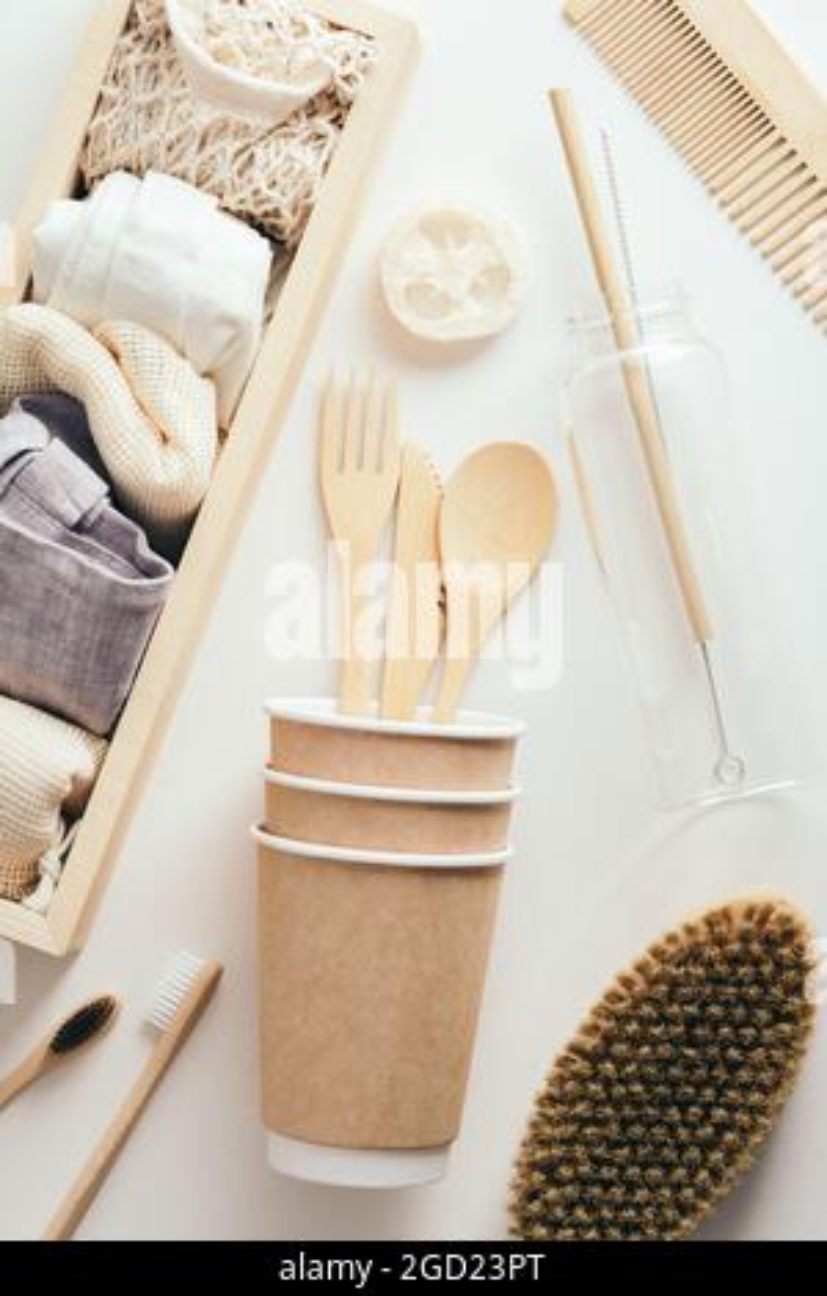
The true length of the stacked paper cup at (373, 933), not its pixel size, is 13.6 cm.
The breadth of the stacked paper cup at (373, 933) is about 6.7 cm.
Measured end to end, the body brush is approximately 12.2 cm.
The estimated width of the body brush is 6.5 cm.
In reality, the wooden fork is 2.1 cm wide.
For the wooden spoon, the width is 3.2 cm.
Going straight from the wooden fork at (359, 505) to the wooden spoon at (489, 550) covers 4.4 cm.
